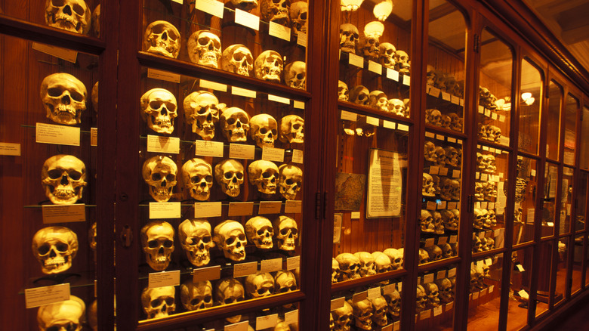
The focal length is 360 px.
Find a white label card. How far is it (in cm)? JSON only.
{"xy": [46, 295], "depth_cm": 118.3}
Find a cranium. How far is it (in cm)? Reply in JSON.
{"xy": [157, 244], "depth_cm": 142.4}
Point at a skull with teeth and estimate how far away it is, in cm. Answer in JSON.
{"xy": [63, 98], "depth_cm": 129.2}
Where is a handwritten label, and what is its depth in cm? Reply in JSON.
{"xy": [63, 213], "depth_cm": 124.7}
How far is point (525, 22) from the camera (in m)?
2.702
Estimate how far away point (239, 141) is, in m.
1.723
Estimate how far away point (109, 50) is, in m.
1.194
